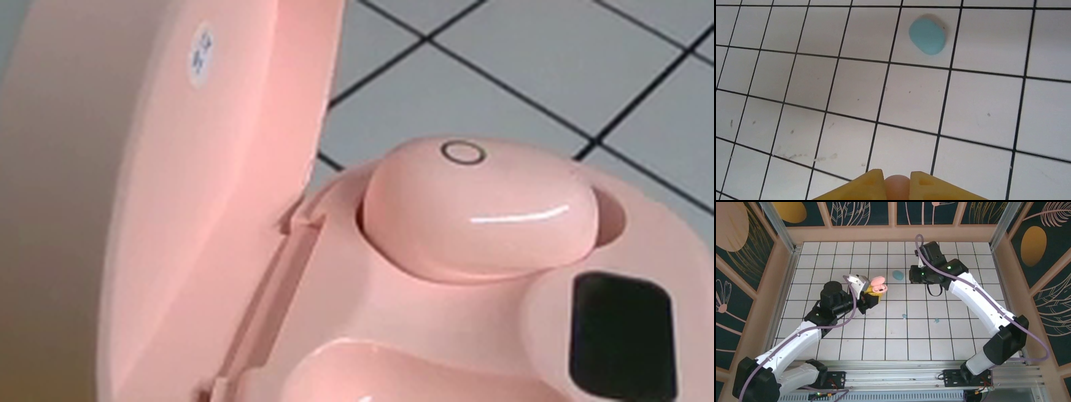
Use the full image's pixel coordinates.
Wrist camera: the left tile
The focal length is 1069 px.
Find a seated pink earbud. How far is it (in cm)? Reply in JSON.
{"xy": [478, 211], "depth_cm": 9.0}
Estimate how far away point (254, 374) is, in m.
0.08
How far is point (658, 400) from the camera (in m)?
0.08
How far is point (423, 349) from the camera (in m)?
0.08
